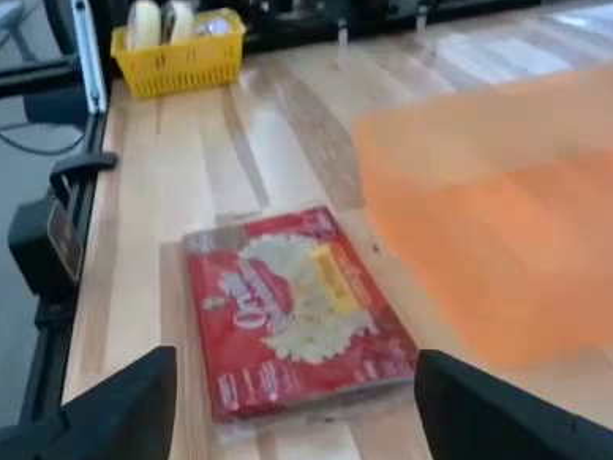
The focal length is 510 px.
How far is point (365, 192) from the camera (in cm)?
36.5
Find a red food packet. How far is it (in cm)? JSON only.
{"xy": [307, 342], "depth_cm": 26.3}
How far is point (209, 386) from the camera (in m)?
0.254
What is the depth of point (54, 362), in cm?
29.4
